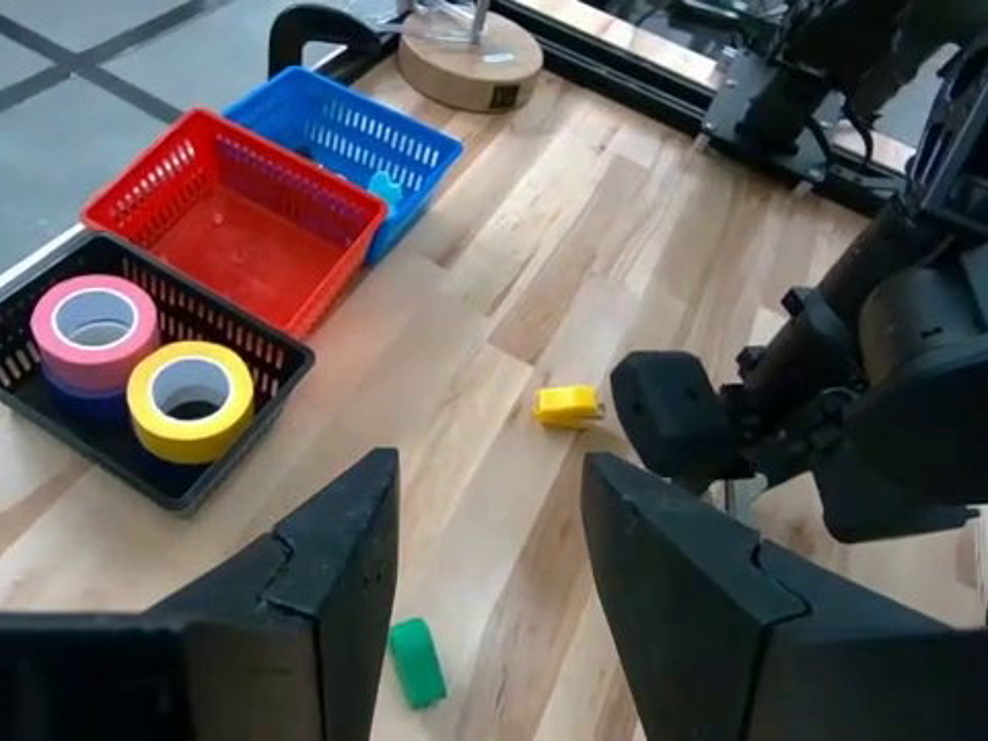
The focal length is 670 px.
What would you say the width of the yellow tape roll at (192, 379) is in millimetres? No need to be exact. Don't use digits.
Fifty-nine millimetres.
How far from the camera would you say the red basket at (233, 208) is in millimetres? No need to be exact. Don't use digits.
Four hundred seventy-four millimetres.
What distance is the blue basket at (311, 114) from the camera at in millimetres? No need to be exact. Don't use digits.
Five hundred thirty-one millimetres.
